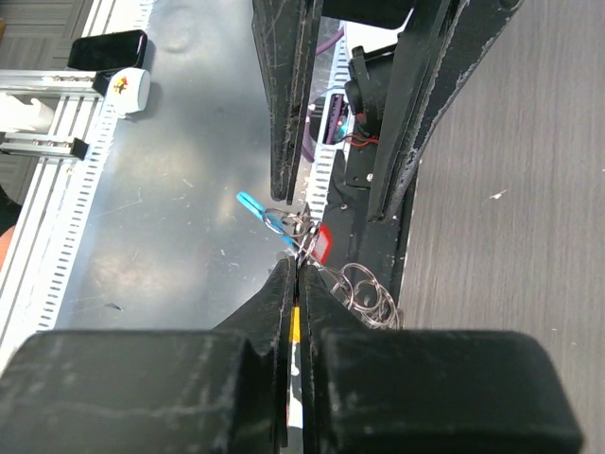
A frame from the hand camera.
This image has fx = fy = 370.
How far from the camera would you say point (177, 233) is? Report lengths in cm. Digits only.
52.6
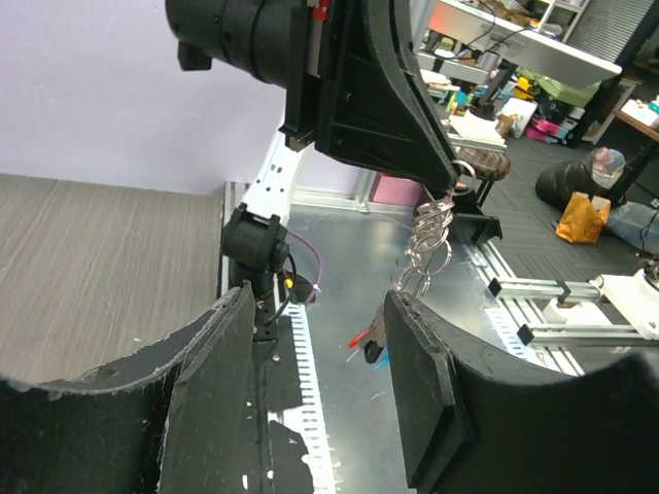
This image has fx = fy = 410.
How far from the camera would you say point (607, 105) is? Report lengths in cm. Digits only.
415.8
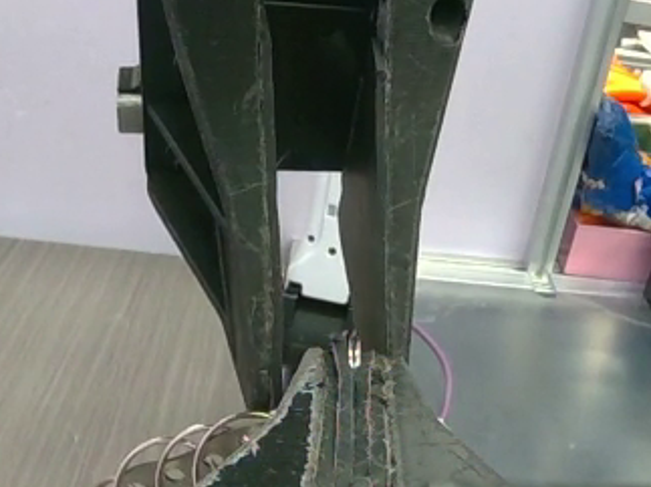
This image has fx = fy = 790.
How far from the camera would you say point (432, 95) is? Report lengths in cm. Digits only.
16.1
